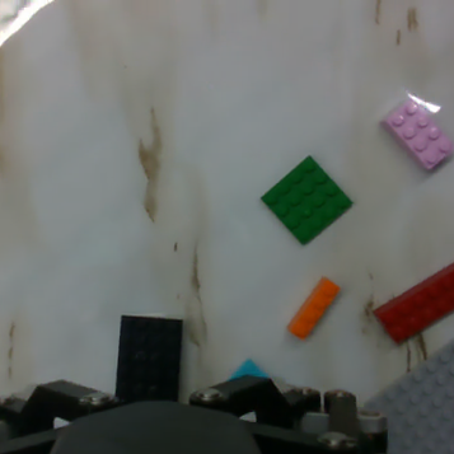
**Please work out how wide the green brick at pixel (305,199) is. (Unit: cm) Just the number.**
3.2

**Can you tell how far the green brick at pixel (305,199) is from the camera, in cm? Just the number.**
28.4

